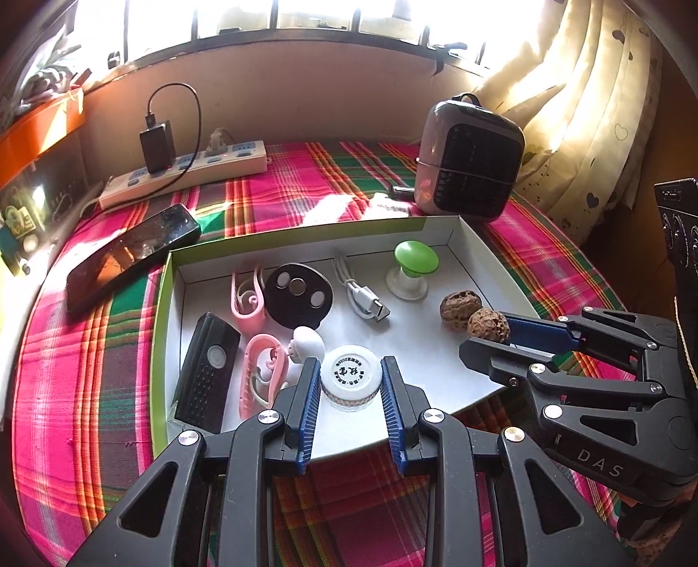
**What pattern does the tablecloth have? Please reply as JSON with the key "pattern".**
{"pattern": "plaid"}

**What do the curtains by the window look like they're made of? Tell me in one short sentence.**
They seem to be made of a light fabric.

**what is distance of the surface at (146,186) to the camera
(Unit: centimeters)**
25.4 cm.

**I need to know: is the surface at (141,330) nearer the camera than the dark phone at (130,255) is?**
Yes.

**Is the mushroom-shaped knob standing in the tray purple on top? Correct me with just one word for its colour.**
Green

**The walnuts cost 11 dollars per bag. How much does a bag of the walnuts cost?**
11 dollars

